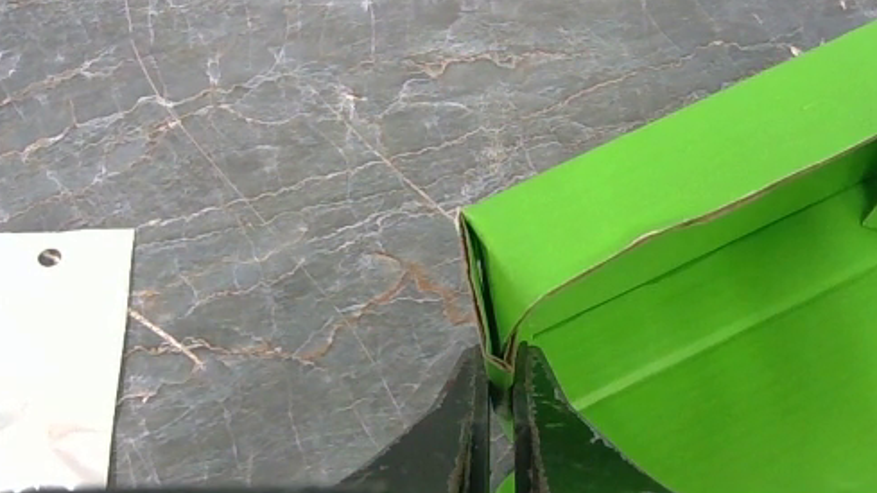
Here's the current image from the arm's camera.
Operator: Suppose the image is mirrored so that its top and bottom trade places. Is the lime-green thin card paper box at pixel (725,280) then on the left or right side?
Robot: right
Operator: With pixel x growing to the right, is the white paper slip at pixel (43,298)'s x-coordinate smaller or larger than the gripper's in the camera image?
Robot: smaller
